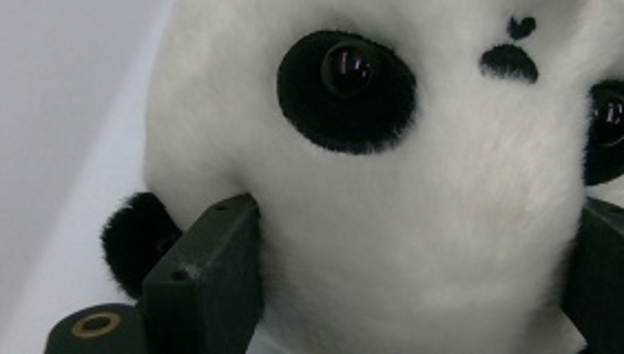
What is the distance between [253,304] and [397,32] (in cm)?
5.6

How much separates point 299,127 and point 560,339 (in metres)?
0.07

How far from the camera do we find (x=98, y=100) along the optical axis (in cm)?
20.2

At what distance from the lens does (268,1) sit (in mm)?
85

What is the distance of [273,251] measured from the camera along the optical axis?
0.10 m

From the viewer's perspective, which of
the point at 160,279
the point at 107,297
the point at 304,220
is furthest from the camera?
the point at 107,297

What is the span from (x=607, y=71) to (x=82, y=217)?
0.560 feet

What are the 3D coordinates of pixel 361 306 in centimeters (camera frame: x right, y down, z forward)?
(0.9, 2.4, 8.9)

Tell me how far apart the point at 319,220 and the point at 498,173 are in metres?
0.03

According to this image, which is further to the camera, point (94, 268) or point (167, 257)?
point (94, 268)

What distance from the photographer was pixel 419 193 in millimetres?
83

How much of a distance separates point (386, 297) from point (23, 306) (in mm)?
137

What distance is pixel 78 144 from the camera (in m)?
0.19

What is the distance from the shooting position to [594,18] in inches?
2.78

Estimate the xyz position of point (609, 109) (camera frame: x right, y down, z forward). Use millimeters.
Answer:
(52, -12, 79)

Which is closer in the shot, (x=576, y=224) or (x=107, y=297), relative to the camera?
(x=576, y=224)

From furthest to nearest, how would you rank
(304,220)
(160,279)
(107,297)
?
(107,297) > (304,220) > (160,279)

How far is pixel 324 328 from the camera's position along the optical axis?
96 millimetres

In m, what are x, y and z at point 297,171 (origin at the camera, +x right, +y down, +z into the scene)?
(-0.002, -0.001, 0.087)

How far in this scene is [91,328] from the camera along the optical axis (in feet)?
0.22

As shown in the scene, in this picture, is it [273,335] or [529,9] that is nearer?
[529,9]

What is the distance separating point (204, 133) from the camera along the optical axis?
0.09 metres

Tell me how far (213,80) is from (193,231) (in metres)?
0.03
